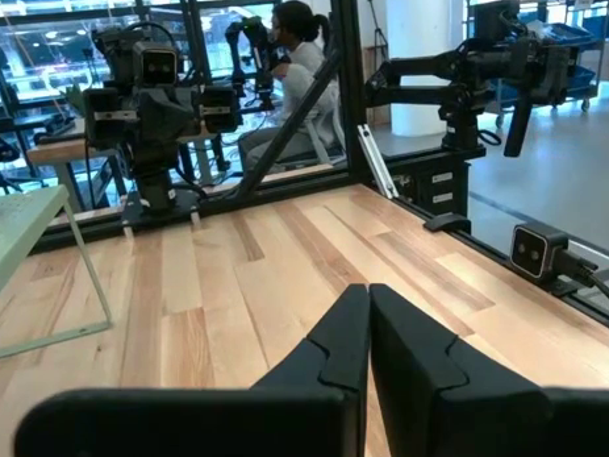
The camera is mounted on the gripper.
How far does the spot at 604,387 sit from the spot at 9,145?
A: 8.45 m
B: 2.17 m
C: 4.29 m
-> C
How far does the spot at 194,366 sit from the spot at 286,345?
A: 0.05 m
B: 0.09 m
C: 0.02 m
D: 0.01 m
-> B
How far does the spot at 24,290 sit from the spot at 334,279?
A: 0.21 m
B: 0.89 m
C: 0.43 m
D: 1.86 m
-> C
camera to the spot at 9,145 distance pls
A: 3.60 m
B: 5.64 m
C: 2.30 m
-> A
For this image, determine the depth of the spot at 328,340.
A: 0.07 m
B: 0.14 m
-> A
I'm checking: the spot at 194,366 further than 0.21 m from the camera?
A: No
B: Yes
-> B
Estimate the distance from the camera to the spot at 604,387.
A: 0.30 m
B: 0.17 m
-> A
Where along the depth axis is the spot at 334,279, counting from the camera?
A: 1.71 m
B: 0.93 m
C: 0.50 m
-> C
